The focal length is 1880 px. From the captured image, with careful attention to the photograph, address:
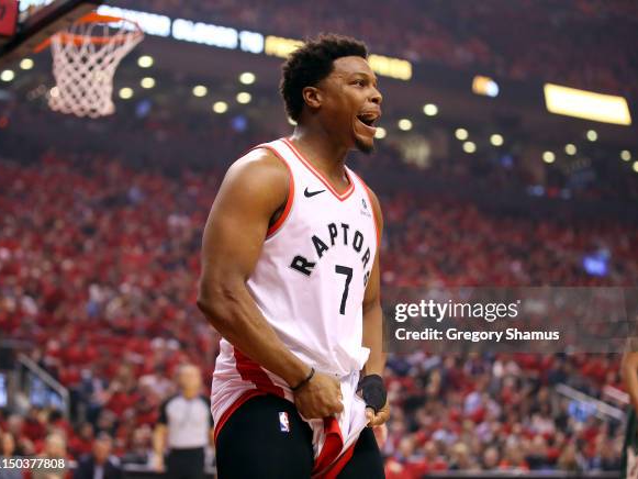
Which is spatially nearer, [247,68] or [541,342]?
[541,342]

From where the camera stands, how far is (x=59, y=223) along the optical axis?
40321 mm

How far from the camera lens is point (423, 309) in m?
11.4

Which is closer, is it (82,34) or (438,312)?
(438,312)

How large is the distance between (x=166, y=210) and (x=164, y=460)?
26.4 m

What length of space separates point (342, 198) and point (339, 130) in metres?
0.27

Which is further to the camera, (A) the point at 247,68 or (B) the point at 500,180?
(B) the point at 500,180

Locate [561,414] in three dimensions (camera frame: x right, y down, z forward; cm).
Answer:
(420, 303, 3259)

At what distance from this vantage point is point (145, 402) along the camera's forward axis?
27.7 meters

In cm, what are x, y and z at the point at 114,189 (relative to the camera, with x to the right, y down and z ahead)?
(-497, -122, 4588)

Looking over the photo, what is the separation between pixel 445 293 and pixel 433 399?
20732mm

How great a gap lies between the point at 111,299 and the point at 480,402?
24.9ft

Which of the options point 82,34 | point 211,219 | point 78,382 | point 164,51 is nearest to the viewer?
point 211,219

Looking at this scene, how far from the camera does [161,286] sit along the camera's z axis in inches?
1494

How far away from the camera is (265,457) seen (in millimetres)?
5684

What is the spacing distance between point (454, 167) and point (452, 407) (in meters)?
29.3

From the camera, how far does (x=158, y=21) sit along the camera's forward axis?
4707cm

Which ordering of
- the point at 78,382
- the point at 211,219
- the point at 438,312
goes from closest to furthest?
the point at 211,219, the point at 438,312, the point at 78,382

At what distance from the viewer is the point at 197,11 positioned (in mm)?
51224

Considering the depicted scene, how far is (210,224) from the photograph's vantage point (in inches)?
233

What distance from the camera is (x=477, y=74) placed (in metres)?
57.0

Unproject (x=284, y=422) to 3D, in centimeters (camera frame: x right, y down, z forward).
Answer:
(-11, 57, 583)

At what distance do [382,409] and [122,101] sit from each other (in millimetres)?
47120
